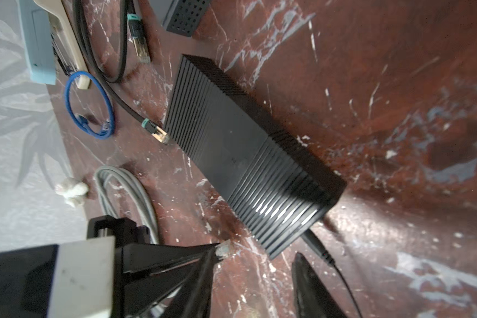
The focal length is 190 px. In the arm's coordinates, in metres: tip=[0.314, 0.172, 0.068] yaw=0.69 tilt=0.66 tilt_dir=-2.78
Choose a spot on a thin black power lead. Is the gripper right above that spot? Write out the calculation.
Thin black power lead: at (321, 250)
Going straight down, the gripper lands at: (278, 226)
Error right in the picture ~ 0.025 m
Error up in the picture ~ -0.013 m
Picture right, in the arm's axes = (cos(yaw), sin(yaw)) = (cos(0.69), sin(0.69)) = (0.771, 0.637)
Picture up, in the arm's axes = (-sin(yaw), cos(yaw)) = (-0.637, 0.771)
Move = error right * picture right + error up * picture up = 0.025 * (0.771, 0.637) + (-0.013) * (-0.637, 0.771) = (0.028, 0.006) m
Target = tip + move = (0.314, 0.172) + (0.028, 0.006) = (0.342, 0.178) m
Distance to move = sqrt(0.028**2 + 0.006**2) = 0.029 m
Lined up (within 0.02 m)? 0.029 >= 0.02, so no
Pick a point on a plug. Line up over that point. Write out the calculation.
Plug: at (223, 249)
Going straight down, the gripper lands at: (278, 226)
Error right in the picture ~ -0.058 m
Error up in the picture ~ -0.050 m
Picture right, in the arm's axes = (cos(yaw), sin(yaw)) = (cos(0.69), sin(0.69)) = (0.771, 0.637)
Picture up, in the arm's axes = (-sin(yaw), cos(yaw)) = (-0.637, 0.771)
Move = error right * picture right + error up * picture up = -0.058 * (0.771, 0.637) + (-0.050) * (-0.637, 0.771) = (-0.013, -0.075) m
Target = tip + move = (0.314, 0.172) + (-0.013, -0.075) = (0.301, 0.097) m
Distance to move = sqrt((-0.013)**2 + (-0.075)**2) = 0.076 m
Lined up already (within 0.02 m)? 0.076 >= 0.02, so no
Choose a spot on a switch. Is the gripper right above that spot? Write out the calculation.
Switch: at (250, 159)
Going straight down, the gripper lands at: (278, 226)
Error right in the picture ~ -0.022 m
Error up in the picture ~ 0.039 m
Picture right, in the arm's axes = (cos(yaw), sin(yaw)) = (cos(0.69), sin(0.69)) = (0.771, 0.637)
Picture up, in the arm's axes = (-sin(yaw), cos(yaw)) = (-0.637, 0.771)
Move = error right * picture right + error up * picture up = -0.022 * (0.771, 0.637) + 0.039 * (-0.637, 0.771) = (-0.042, 0.016) m
Target = tip + move = (0.314, 0.172) + (-0.042, 0.016) = (0.272, 0.188) m
Distance to move = sqrt((-0.042)**2 + 0.016**2) = 0.045 m
Lined up (within 0.02 m)? 0.045 >= 0.02, so no
